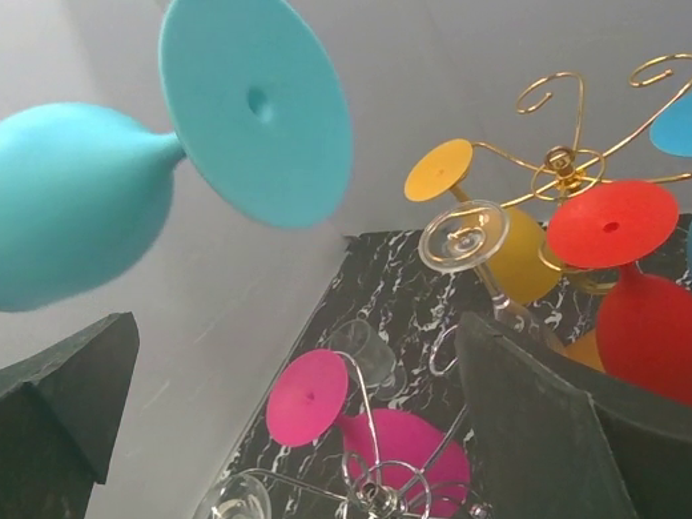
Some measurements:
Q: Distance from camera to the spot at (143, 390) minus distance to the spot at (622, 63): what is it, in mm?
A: 207 mm.
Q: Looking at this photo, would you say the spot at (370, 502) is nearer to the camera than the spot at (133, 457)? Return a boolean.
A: True
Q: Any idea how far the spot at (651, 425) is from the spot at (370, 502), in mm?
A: 284 mm.
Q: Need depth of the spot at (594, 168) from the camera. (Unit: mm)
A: 794 mm.
